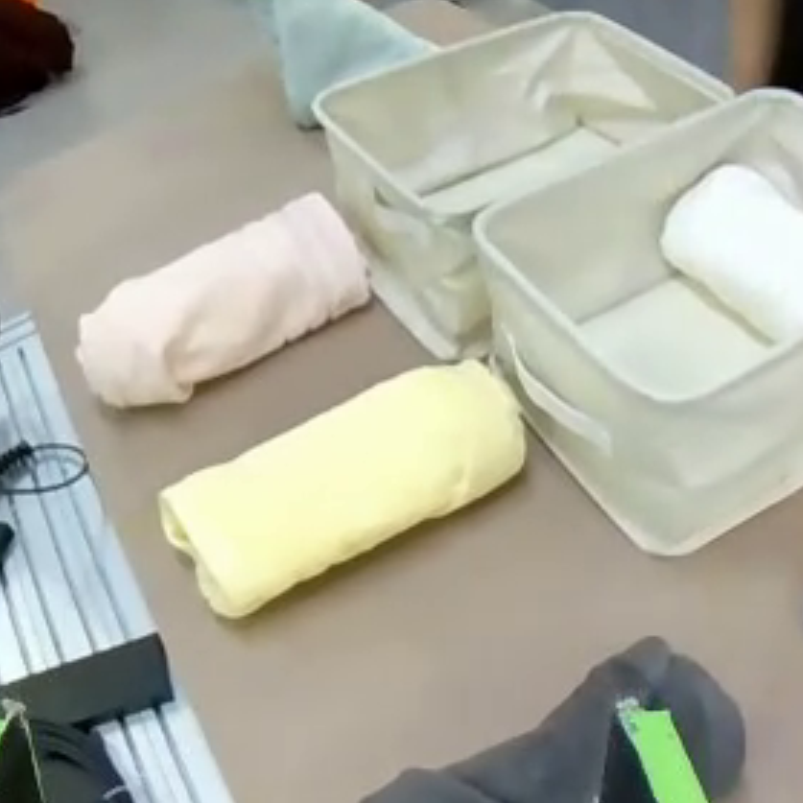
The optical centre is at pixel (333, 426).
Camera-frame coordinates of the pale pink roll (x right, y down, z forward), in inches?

[-2.3, -4.1, 30.6]

